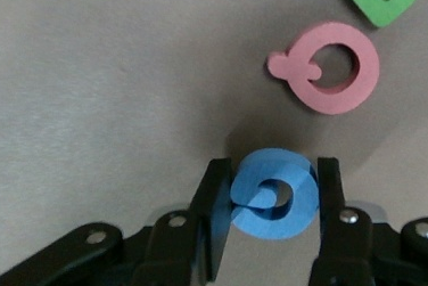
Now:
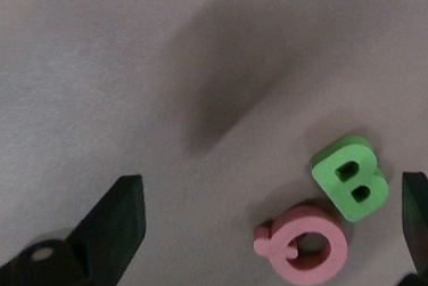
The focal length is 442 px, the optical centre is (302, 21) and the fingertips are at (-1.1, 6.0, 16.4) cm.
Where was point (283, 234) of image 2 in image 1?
[302, 48]
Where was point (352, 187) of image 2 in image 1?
out of view
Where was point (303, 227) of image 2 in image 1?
[324, 37]
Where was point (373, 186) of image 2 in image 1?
out of view
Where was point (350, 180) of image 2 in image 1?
out of view
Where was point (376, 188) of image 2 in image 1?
out of view
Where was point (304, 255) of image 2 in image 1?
[329, 82]
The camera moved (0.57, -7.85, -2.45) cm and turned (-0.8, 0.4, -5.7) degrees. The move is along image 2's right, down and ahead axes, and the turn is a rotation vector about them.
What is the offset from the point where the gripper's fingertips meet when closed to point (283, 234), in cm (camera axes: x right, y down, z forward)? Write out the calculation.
Same point in image 1: (302, 48)
Lens distortion: small
Corrected for the turn = (302, 48) rotated by (0.8, -0.4, 5.7) degrees = (297, 42)
Disparity in y = 42 − 234 = -192 px
Pixels from centre = 42 − 21 = 21 px
Depth = (focal length × move down − pixels from centre × move ahead) / disparity = (442 × (-7.85) − 21 × (-2.45)) / (-192) = (-3469.7 − (-51.45)) / (-192) = -3418.25 / (-192) = 17.8 cm
Right of the camera = (x − centre x) × depth / focal length = (283 − 302) × 17.8 / 442 = -0.8 cm
Down from the camera = (y − centre y) × depth / focal length = (234 − 21) × 17.8 / 442 = 8.6 cm
From the fingertips = (right, down, depth) − fingertips = (-0.8, 8.6, 17.8) − (-1.1, 6.0, 16.4) = (0.3, 2.6, 1.4) cm
Would the fingertips close on that exact spot? no
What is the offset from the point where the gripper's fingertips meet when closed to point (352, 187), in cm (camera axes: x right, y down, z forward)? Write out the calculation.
Same point in image 1: out of view, so can't triangulate
Depth ≈ 17.3 cm
Right of the camera = (x − centre x) × depth / focal length = (352 − 302) × 17.3 / 442 = 2.0 cm
Down from the camera = (y − centre y) × depth / focal length = (187 − 21) × 17.3 / 442 = 6.5 cm
From the fingertips = (right, down, depth) − fingertips = (2.0, 6.5, 17.3) − (-1.1, 6.0, 16.4) = (3.1, 0.5, 0.9) cm
Would the fingertips close on that exact spot? maybe
